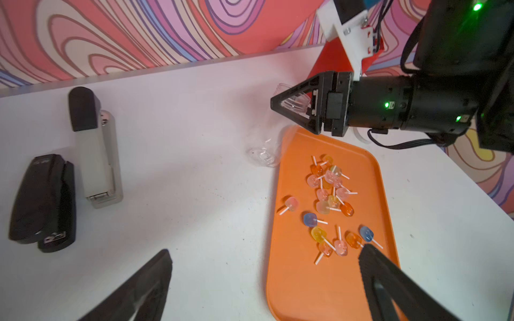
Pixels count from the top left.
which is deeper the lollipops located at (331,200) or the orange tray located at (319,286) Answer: The lollipops.
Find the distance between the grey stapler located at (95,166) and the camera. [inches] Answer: Approximately 8.6 inches.
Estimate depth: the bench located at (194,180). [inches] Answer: Approximately 11.2 inches.
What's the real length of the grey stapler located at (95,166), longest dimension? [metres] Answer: Approximately 0.151 metres.
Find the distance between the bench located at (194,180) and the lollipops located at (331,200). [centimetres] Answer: Approximately 23.8 centimetres.
